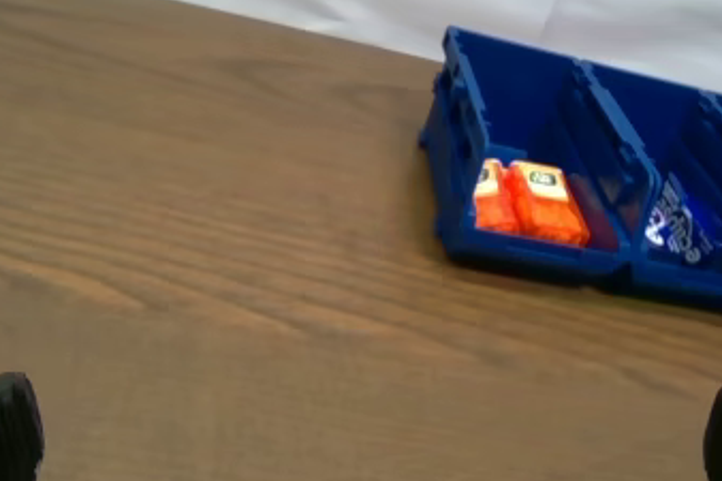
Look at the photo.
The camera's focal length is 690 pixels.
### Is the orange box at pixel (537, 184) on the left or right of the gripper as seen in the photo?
right

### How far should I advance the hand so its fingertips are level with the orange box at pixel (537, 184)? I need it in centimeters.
30.6

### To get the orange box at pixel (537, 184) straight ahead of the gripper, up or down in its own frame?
down

